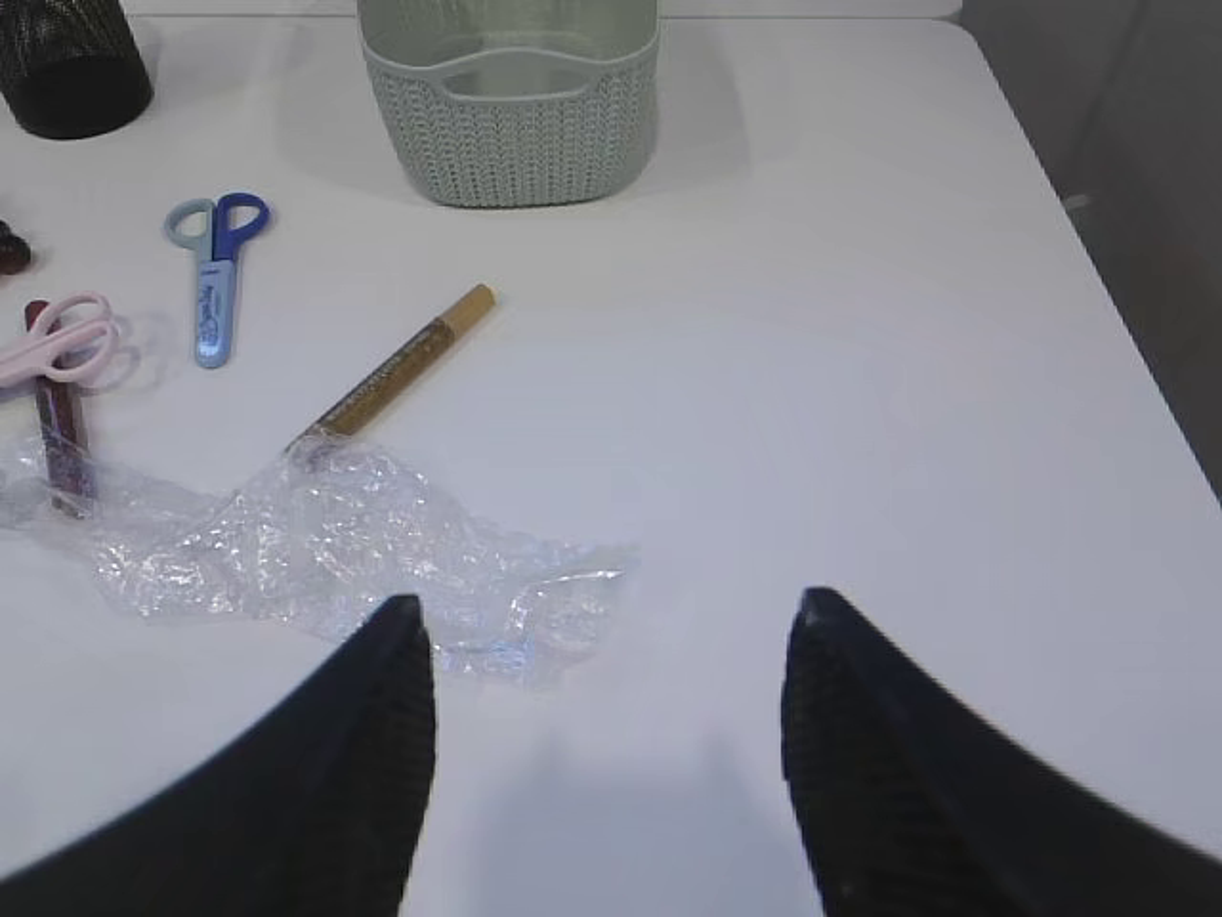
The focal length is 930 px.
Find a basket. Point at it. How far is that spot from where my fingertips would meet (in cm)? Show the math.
Where the fingertips would meet: at (606, 620), depth ~ 12.1 cm
Basket: at (512, 98), depth ~ 45.8 cm
Ahead = object depth - fingertip depth = 45.8 - 12.1 = 33.7 cm
Right of the fingertips ~ -4.9 cm
Down from the fingertips ~ -18.4 cm
Distance = sqrt(ahead**2 + right**2 + down**2) = sqrt(33.7**2 + (-4.9)**2 + (-18.4)**2) = 38.7 cm
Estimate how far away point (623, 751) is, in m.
0.338
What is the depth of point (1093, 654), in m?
0.366
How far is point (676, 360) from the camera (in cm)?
45.7
